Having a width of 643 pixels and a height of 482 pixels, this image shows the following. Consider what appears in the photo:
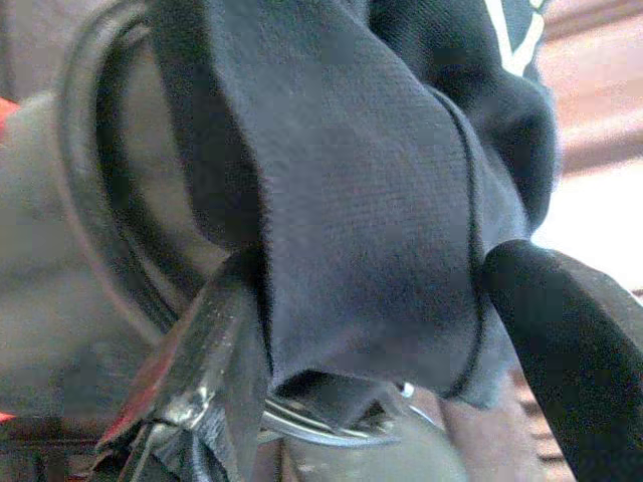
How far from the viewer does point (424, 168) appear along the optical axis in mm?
93

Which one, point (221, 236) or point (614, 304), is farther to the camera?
point (221, 236)

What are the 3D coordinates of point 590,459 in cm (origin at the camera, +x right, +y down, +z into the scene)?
(4.6, 3.8, 6.9)

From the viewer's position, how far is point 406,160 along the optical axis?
0.301ft

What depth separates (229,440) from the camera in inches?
2.48

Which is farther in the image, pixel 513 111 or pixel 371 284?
pixel 513 111

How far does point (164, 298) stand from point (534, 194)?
0.400ft

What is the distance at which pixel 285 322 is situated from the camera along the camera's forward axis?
0.257ft

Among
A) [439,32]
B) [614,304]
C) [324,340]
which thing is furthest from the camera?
[439,32]

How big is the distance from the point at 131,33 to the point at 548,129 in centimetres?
13.8

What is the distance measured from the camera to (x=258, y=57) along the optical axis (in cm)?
8.1

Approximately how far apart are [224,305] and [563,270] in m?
0.063

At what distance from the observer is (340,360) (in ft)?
0.324

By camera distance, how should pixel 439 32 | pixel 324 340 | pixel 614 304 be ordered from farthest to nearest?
pixel 439 32 > pixel 324 340 > pixel 614 304

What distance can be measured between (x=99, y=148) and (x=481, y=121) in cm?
11.7

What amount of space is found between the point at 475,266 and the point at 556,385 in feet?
0.101

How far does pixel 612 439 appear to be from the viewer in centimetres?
6.5

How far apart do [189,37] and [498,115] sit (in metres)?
0.091

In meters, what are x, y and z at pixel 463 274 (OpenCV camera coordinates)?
(0.034, 0.009, 0.097)

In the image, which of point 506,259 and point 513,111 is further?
point 513,111

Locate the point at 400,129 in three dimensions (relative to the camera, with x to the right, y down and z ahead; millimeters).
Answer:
(18, -24, 92)

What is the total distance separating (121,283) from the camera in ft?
0.376

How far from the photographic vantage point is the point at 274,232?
74mm
